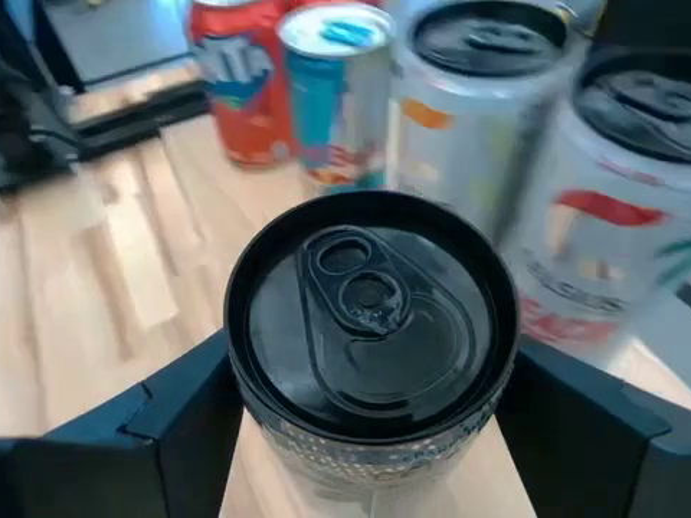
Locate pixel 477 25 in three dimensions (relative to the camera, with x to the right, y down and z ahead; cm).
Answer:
(4.6, -8.2, 16.6)

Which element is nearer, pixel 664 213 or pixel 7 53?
pixel 664 213

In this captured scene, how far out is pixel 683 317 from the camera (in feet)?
4.64

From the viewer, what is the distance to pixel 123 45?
2637 mm

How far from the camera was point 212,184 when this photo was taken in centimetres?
35.1

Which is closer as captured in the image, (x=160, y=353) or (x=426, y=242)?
(x=426, y=242)

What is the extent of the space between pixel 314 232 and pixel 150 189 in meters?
0.54

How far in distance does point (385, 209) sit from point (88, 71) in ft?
9.59

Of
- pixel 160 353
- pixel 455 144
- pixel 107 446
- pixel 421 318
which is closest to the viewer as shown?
pixel 107 446

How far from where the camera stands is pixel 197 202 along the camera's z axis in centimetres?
34.0

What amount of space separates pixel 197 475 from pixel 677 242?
13.5 cm

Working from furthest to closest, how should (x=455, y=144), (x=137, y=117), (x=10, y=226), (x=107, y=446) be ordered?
(x=137, y=117) > (x=10, y=226) > (x=455, y=144) > (x=107, y=446)

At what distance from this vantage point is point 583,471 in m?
0.07

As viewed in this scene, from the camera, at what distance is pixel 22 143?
0.56 meters

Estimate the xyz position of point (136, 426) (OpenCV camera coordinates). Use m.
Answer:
(-0.028, 0.022, 0.060)

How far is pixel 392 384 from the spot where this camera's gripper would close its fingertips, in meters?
0.03

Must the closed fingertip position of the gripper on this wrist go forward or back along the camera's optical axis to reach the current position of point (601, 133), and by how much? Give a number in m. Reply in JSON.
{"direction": "forward", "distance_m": 0.019}

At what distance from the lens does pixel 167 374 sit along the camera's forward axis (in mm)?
76

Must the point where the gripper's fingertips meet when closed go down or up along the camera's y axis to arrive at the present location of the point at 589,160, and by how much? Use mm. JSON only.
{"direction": "up", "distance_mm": 46}

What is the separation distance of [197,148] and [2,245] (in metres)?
0.32

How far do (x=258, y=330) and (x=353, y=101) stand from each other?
6.17 inches

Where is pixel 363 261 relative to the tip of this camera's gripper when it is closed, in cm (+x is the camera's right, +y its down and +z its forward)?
(-0.2, -1.9, -1.4)

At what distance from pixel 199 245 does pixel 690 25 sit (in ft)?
7.58

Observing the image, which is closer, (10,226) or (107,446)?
(107,446)

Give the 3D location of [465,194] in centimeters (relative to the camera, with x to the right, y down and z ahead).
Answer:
(4.4, -2.4, 17.5)

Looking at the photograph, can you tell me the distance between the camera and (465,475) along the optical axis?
1.113 ft

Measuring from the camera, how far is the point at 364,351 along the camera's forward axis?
86 mm
